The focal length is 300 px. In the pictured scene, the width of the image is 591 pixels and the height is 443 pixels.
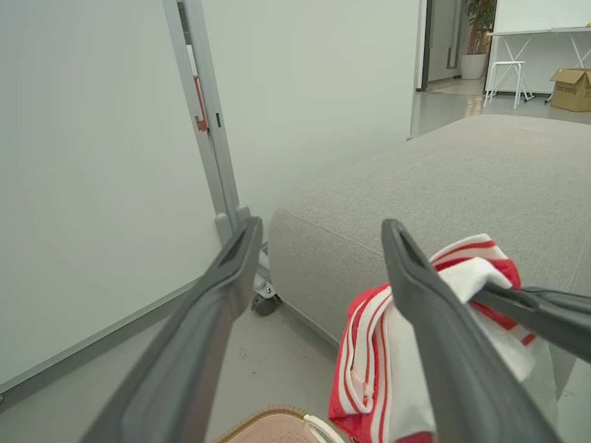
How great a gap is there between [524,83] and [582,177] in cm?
356.8

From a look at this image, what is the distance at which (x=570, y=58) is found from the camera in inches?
108.58

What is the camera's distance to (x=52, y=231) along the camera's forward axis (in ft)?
1.993

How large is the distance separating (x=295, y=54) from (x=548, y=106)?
326.6 centimetres

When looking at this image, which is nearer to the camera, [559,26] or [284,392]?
[284,392]

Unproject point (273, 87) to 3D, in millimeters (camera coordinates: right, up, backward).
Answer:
(-59, 377, -834)

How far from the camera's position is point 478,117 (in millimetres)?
1047

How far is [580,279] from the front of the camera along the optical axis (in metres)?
0.372

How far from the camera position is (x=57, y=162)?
1.898 ft

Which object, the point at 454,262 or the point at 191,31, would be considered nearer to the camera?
the point at 454,262

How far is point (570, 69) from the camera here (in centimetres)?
242.2

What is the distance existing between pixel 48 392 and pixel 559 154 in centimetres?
131.5

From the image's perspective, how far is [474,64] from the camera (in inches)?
173.87

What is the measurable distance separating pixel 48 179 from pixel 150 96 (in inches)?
10.09

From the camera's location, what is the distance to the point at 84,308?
693 millimetres

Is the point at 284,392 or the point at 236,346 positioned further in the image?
the point at 236,346

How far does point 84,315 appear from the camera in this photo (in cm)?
69.6

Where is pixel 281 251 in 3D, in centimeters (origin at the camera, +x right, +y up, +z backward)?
(-2.7, -6.3, -63.7)

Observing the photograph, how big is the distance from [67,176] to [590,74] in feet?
11.941

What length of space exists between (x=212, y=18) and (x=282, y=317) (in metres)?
0.747

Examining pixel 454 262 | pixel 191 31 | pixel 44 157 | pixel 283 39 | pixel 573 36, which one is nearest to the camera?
pixel 454 262

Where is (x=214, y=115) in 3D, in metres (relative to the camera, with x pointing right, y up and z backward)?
(-0.200, 0.266, -0.755)

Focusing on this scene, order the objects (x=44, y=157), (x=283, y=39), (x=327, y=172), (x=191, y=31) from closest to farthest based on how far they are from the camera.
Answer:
(x=44, y=157) → (x=191, y=31) → (x=283, y=39) → (x=327, y=172)
